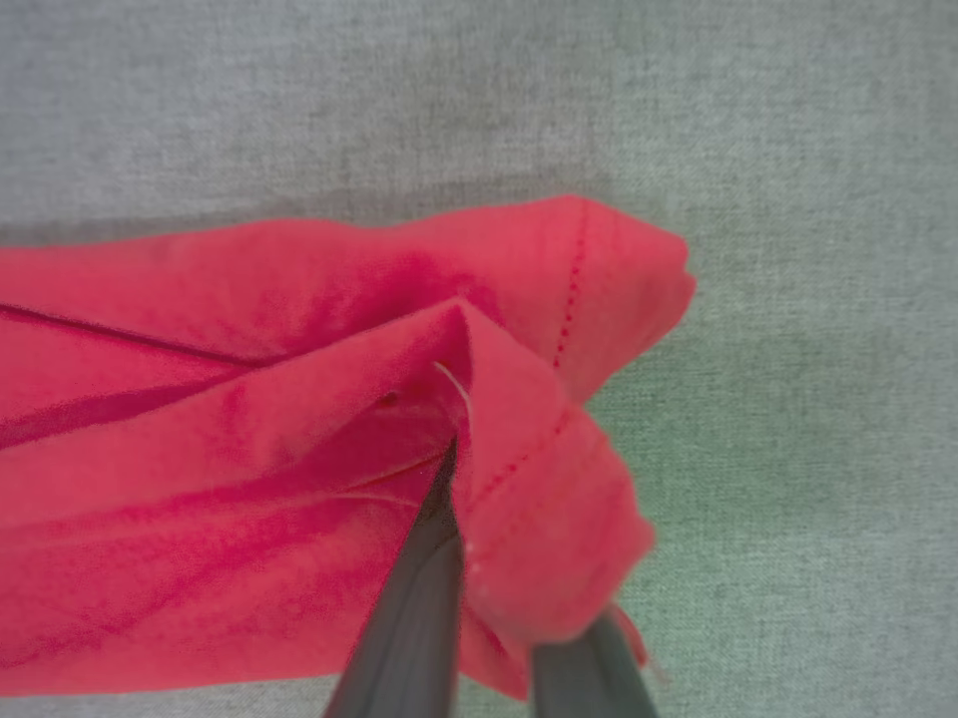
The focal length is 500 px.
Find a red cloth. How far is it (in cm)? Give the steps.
Pixel: (158, 410)
Endpoints: (268, 222), (274, 678)
Size in pixels = sqrt((274 - 268)^2 + (678 - 222)^2) = 456 px
True size ≈ 11.3 cm
Distance = focal length * true size / size in pixels = 500 * 11.3 / 456 = 12.4 cm
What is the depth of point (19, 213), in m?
0.115
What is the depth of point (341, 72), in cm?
11.3
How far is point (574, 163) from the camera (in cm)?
11.4
